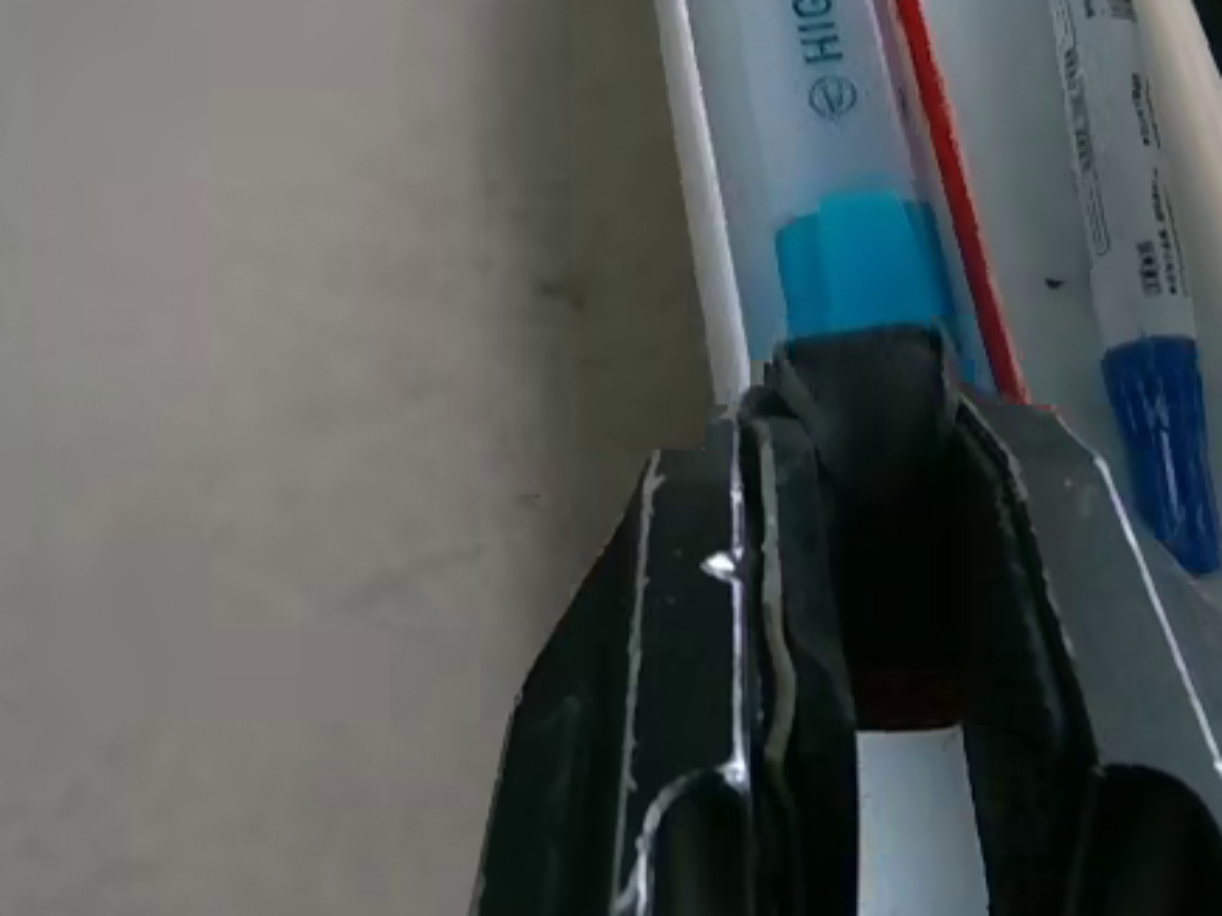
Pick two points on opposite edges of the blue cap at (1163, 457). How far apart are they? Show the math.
Real size ≈ 1.0 cm
Edge pixels: (1127, 462), (1205, 452)
Size in pixels = √((1205 - 1127)² + (462 - 452)²) = 79 px
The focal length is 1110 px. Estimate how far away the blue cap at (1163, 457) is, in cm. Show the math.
Depth = focal length · real size / size in pixels = 1110 · 1.0 / 79 = 14.1 cm
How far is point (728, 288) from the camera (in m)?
0.162
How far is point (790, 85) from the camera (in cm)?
16.7
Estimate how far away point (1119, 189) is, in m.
0.167
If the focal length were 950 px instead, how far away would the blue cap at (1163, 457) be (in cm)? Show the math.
Depth = focal length · real size / size in pixels = 950 · 1.0 / 79 = 12.0 cm
